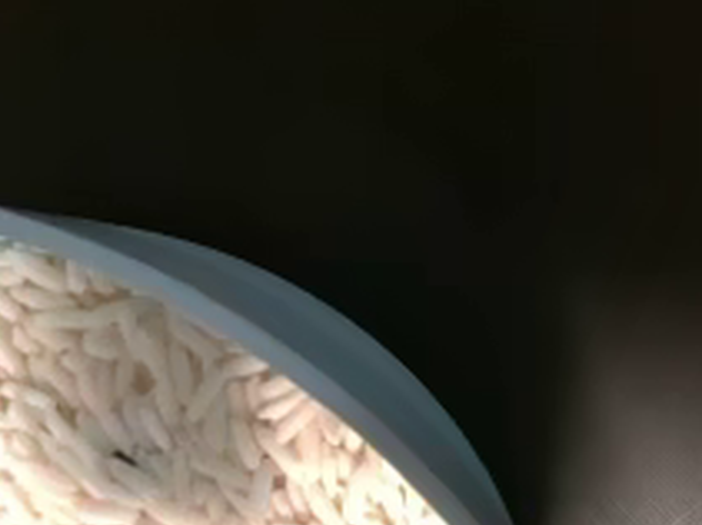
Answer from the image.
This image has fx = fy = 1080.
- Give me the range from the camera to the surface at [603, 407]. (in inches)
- around 4.6 inches
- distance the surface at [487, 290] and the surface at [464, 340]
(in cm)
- around 0.6 centimetres
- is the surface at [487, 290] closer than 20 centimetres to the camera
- yep
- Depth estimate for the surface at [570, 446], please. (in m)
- around 0.119 metres
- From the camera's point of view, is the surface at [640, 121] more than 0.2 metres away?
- nope
